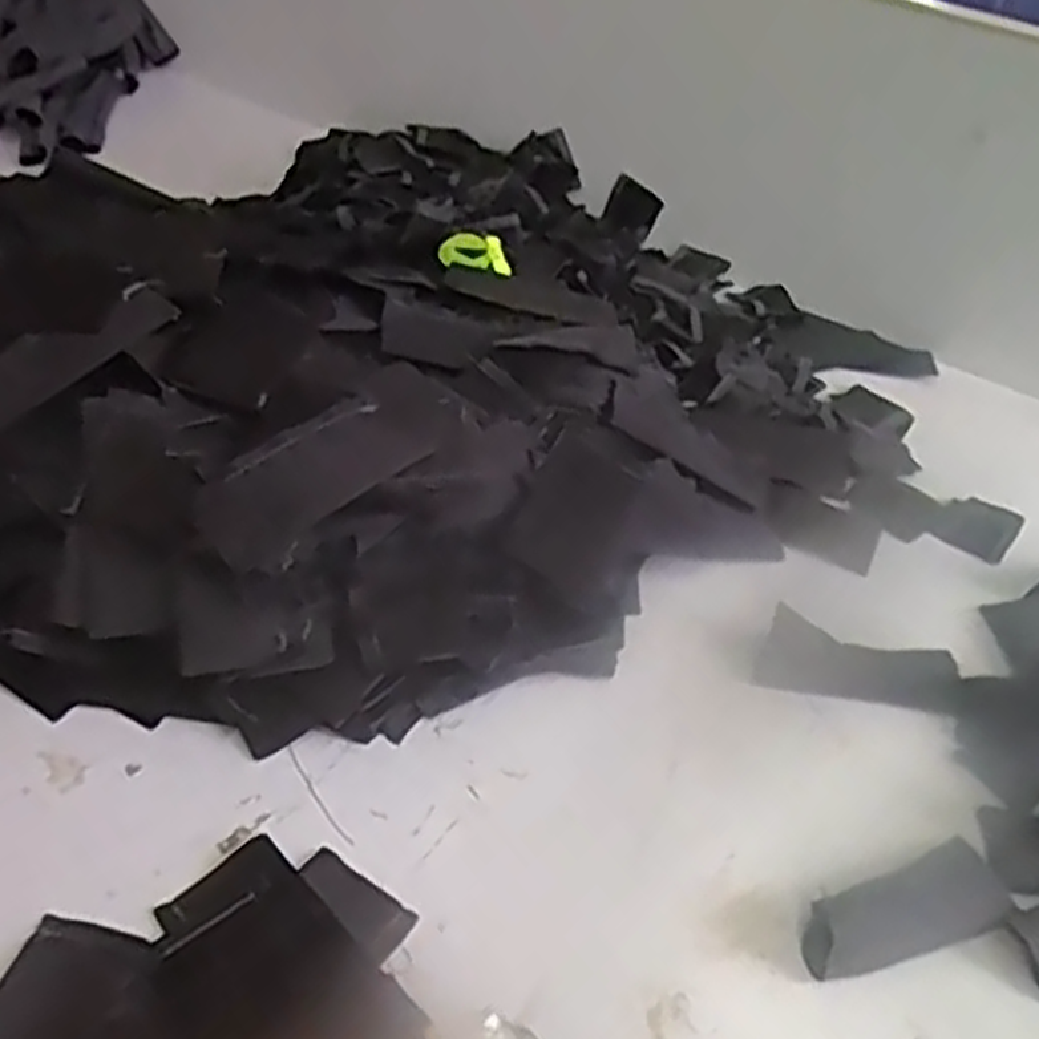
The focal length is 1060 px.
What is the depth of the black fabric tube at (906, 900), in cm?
45.5
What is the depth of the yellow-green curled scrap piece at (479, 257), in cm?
76.2
